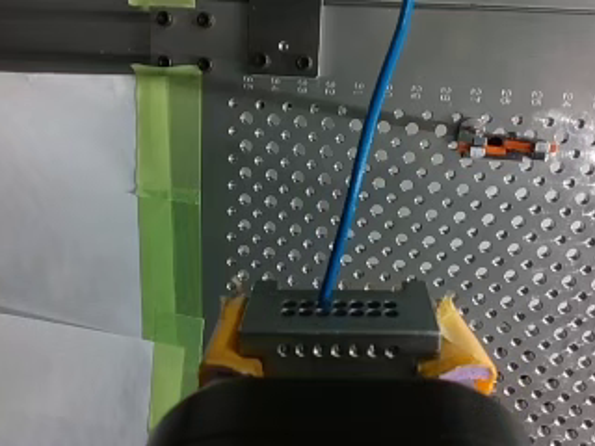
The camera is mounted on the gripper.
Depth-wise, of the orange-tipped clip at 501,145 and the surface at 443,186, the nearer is the orange-tipped clip at 501,145.
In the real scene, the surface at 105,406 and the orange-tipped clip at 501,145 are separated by 16.1 in, point to point.
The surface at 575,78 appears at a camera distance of 14.4 in.
